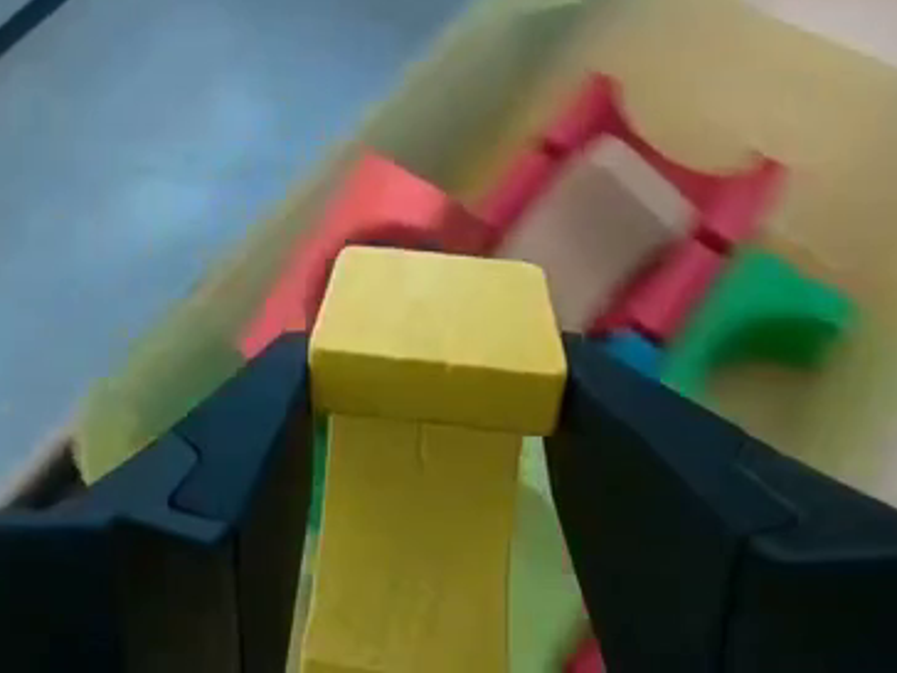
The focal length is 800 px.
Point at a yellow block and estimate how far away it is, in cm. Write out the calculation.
Location: (437, 336)
Opposite edges: (314, 325), (561, 352)
Span in pixels = √((561 − 314)² + (352 − 325)²) = 248 px
True span ≈ 3.0 cm
Distance = focal length × true span ÷ span in pixels = 800 × 3.0 ÷ 248 = 9.7 cm
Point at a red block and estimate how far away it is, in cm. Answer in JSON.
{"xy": [388, 208], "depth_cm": 18.8}
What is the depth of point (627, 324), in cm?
19.7
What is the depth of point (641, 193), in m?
0.202
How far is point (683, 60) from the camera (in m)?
0.213
